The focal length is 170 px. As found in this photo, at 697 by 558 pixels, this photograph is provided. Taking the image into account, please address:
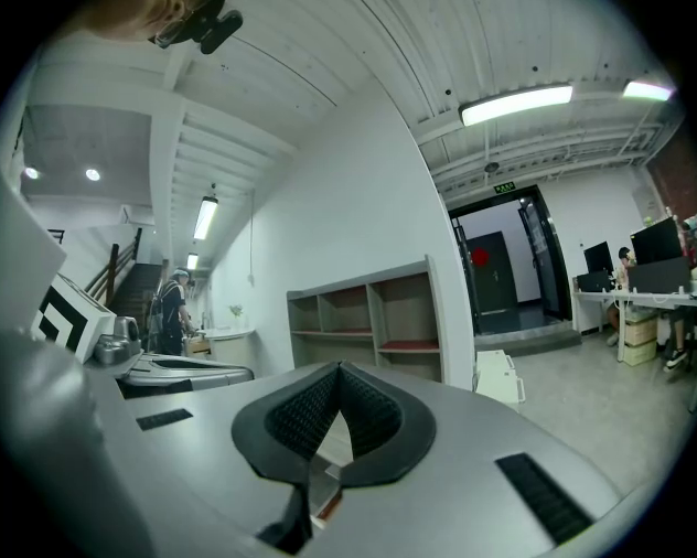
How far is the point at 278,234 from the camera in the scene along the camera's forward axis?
53.92 inches

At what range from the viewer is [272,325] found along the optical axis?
4.482ft

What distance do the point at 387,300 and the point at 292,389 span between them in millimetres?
712

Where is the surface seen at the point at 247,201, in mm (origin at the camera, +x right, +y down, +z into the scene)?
(-1413, -1091, 1998)

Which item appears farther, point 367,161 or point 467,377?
point 367,161

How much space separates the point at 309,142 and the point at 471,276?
4282mm

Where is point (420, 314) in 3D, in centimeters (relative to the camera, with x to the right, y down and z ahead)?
(30.0, 14.9, 65.4)

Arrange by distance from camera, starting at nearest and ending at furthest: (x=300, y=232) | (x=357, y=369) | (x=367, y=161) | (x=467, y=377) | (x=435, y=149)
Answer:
(x=357, y=369) < (x=467, y=377) < (x=367, y=161) < (x=300, y=232) < (x=435, y=149)

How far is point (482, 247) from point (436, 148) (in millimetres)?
3481

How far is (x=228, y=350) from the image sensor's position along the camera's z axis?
45.56 inches

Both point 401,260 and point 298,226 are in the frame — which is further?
point 298,226

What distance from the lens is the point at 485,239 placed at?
11.914 ft

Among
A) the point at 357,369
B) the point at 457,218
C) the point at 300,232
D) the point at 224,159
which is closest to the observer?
the point at 357,369

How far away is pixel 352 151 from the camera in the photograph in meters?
0.91

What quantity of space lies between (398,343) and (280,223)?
131.3cm

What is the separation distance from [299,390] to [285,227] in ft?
4.67

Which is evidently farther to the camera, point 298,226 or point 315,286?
point 298,226

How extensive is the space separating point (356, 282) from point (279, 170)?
157.4 cm

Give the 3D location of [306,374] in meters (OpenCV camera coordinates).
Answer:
(-0.026, 0.058, 0.092)

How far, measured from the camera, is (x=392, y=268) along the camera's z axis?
742 millimetres

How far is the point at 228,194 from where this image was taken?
1.84 m

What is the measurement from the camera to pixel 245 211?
201.7 centimetres

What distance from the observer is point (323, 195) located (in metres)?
1.04
